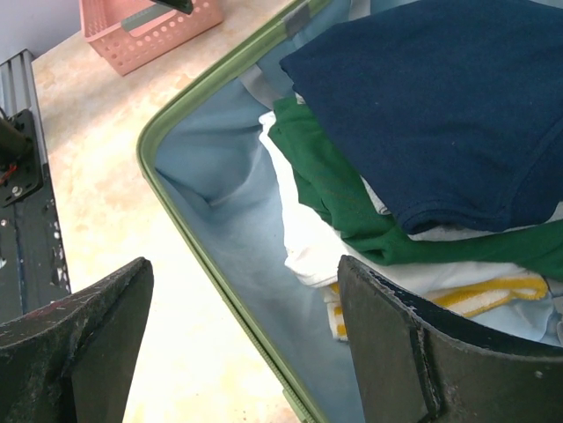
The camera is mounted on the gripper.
What's the camera depth reading for pixel [440, 152], in millimetres?
=> 222 mm
How far is pixel [342, 128] away from pixel [200, 170], in millimetres?
=> 187 mm
camera to pixel [379, 324] longer than camera to pixel [298, 296]? Return a boolean.
=> false
How far off is pixel [378, 313] from whoever took this picture, in millimetres?
=> 105 mm
Which of the two, pixel [200, 170] or pixel [452, 308], is further from the camera?
=> pixel [200, 170]
Give the depth of pixel [342, 128] relative to the camera. I need it in millimetres.
=> 250 mm
